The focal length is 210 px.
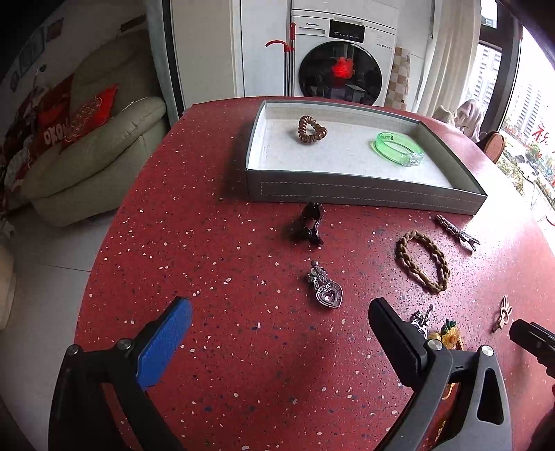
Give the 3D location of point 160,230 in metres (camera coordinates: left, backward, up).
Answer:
(0.113, -0.180, 0.006)

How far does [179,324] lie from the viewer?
93 mm

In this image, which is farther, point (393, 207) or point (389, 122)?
point (389, 122)

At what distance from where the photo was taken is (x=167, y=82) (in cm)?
69.8

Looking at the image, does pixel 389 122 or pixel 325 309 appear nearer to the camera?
pixel 325 309

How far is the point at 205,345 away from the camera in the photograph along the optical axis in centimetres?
12.2

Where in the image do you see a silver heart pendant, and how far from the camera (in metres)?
(328, 290), 0.141 metres

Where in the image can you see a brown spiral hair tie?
(310, 130)

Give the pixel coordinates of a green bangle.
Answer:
(399,147)

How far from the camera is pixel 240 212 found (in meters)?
0.191

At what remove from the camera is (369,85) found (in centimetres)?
94.4

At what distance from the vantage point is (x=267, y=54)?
2.776 ft

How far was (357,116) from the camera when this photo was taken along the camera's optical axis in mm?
305

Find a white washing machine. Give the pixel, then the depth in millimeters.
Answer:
(343, 66), 865 millimeters

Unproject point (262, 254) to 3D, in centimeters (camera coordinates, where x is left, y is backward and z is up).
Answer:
(1.4, -16.4, -1.3)

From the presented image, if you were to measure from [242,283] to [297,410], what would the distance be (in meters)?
0.095

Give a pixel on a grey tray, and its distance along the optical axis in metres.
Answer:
(347, 193), 0.183 metres

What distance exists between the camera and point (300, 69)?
89.5 cm

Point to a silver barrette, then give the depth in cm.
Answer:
[458, 232], 17.0 cm

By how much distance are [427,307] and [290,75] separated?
1.059m

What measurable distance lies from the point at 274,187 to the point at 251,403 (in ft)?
0.543

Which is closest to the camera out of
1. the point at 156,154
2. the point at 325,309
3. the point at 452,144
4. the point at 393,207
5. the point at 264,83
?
the point at 325,309

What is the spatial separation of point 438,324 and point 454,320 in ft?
0.064
